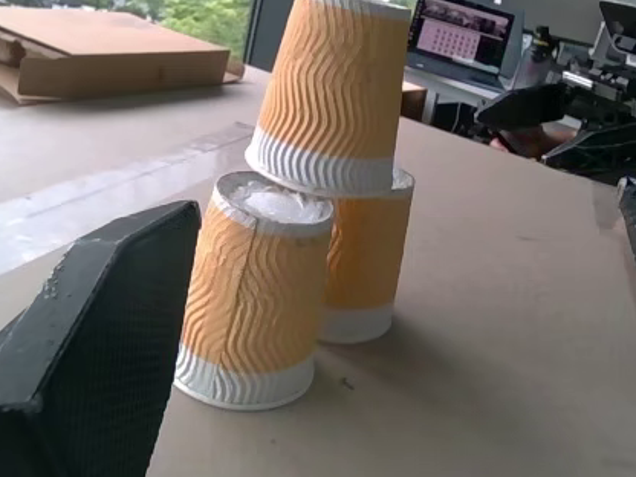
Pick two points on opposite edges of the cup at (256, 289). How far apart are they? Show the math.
Real size ≈ 9.2 cm
Edge pixels: (238, 408), (274, 183)
Size in the image = √((274 - 238)² + (408 - 183)²) = 228 px
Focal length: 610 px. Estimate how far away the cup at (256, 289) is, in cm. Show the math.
Distance from the camera = focal length · real size / size in the image = 610 · 9.2 / 228 = 24.6 cm
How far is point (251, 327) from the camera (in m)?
0.23
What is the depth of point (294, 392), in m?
0.25
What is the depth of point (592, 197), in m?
0.69
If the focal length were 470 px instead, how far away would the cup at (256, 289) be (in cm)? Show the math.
Distance from the camera = focal length · real size / size in the image = 470 · 9.2 / 228 = 19.0 cm
